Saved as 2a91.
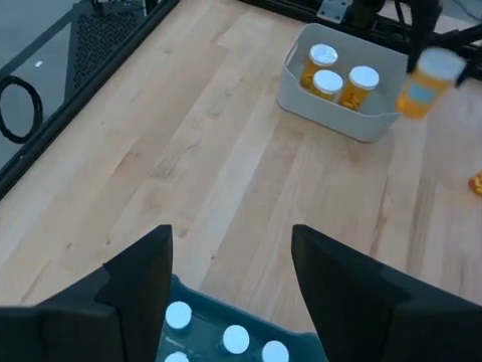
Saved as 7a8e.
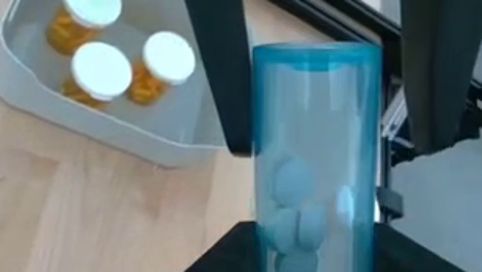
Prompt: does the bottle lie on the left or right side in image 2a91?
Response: right

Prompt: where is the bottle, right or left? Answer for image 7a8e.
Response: left

